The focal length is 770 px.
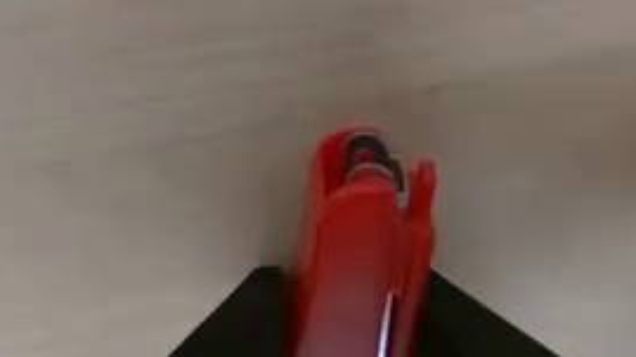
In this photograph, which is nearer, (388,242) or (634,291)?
(388,242)

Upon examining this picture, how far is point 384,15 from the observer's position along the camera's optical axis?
9.6 centimetres

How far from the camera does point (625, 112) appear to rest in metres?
0.104

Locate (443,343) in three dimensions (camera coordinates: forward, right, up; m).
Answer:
(0.082, 0.013, -0.018)

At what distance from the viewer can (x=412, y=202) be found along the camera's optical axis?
0.099 meters

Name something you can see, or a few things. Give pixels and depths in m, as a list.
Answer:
- small red stapler [355,291]: 0.095 m

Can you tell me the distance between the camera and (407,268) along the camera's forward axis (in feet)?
0.317

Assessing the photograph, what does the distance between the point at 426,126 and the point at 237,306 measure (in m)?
0.035

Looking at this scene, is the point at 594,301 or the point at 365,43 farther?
the point at 594,301

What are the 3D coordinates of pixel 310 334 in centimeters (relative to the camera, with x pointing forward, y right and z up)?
(9.6, -0.1, -2.0)

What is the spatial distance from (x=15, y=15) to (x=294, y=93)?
3.6 centimetres

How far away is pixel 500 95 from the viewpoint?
0.102m

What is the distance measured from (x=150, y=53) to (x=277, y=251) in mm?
35

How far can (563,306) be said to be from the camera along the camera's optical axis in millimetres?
120

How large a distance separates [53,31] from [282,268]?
4.5cm

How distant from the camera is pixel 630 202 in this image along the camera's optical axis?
0.112 metres

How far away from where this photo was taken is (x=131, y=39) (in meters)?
0.095
